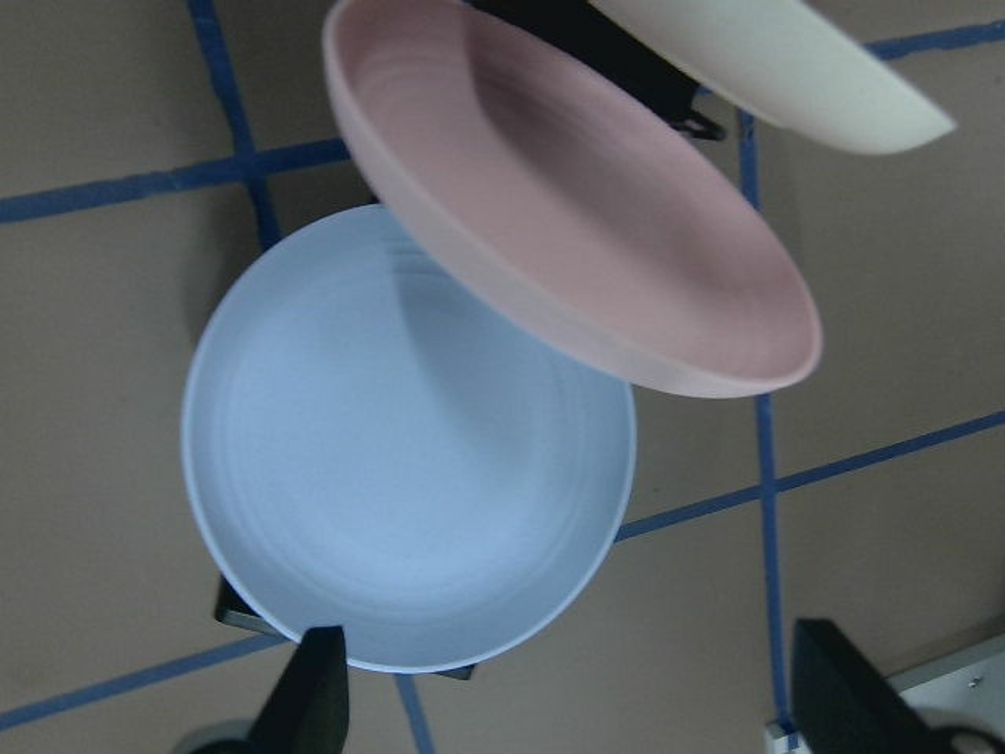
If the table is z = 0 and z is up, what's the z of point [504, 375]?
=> Point [504, 375] is 22 mm above the table.
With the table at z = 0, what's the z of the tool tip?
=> The tool tip's height over the table is 224 mm.
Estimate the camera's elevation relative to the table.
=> The lens's height over the table is 350 mm.
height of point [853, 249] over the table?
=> Relative to the table, the height of point [853, 249] is 0 mm.
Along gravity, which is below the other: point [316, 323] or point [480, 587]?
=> The one that's lower is point [316, 323].
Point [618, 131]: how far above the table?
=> Relative to the table, the height of point [618, 131] is 41 mm.
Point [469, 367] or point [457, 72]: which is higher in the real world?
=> Of point [469, 367] and point [457, 72], point [457, 72] is higher.
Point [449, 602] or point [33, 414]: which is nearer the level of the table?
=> Of point [449, 602] and point [33, 414], point [33, 414] is lower.
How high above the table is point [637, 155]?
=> Measured up from the table, point [637, 155] is at 44 mm.
